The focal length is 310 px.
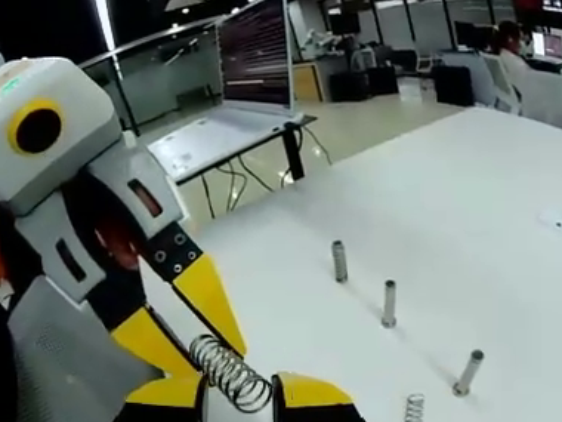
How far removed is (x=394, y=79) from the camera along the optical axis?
4.667m

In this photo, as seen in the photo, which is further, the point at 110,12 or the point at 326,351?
the point at 110,12

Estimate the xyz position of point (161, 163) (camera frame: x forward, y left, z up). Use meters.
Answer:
(0.567, 0.225, 0.095)

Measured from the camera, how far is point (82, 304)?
0.403ft

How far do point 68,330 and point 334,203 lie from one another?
18.23 inches

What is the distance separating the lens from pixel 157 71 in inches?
213.09

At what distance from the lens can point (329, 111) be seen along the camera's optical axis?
4.548 meters

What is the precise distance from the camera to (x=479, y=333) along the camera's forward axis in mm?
262

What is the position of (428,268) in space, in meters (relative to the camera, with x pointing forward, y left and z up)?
(0.367, -0.191, -0.069)

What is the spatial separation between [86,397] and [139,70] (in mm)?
6375

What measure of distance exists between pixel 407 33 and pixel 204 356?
5.884 meters

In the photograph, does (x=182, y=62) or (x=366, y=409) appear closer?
(x=366, y=409)

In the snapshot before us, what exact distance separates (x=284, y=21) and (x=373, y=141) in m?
2.739

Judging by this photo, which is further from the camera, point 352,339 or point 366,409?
point 352,339

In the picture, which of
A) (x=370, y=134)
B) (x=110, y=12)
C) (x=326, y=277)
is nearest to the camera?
(x=326, y=277)

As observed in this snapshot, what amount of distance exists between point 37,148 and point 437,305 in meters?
0.377

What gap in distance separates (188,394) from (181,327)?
0.317 meters

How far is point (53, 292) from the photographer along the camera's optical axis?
10.18 inches

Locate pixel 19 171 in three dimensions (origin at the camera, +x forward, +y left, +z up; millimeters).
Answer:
(105, 116, 22)

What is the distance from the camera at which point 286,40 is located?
1.618 feet

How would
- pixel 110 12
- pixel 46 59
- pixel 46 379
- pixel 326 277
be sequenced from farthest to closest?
pixel 110 12 → pixel 326 277 → pixel 46 379 → pixel 46 59

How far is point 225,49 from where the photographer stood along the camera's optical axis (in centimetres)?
71.8

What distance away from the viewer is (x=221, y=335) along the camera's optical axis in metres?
0.128
